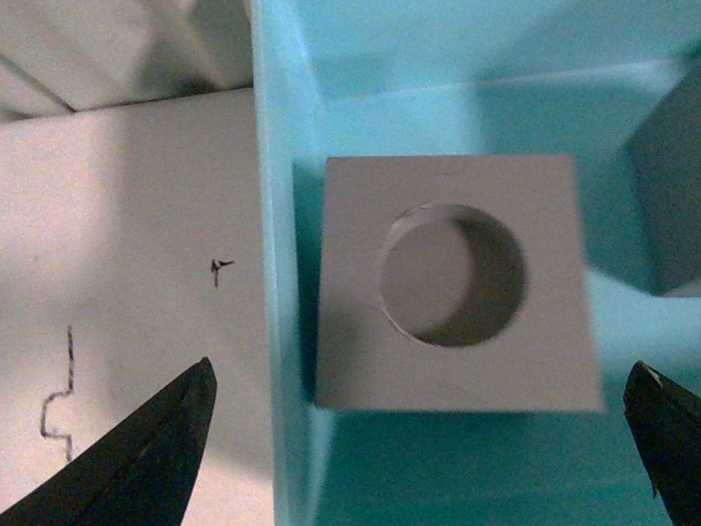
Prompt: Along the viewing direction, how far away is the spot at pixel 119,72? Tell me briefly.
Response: Close to 10.5 in.

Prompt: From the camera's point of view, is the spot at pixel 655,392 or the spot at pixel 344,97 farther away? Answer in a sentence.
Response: The spot at pixel 344,97 is the farther one.

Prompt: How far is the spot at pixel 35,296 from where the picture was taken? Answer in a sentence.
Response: That's 10.5 in.

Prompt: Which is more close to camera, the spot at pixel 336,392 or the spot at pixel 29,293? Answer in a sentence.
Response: The closer one is the spot at pixel 336,392.

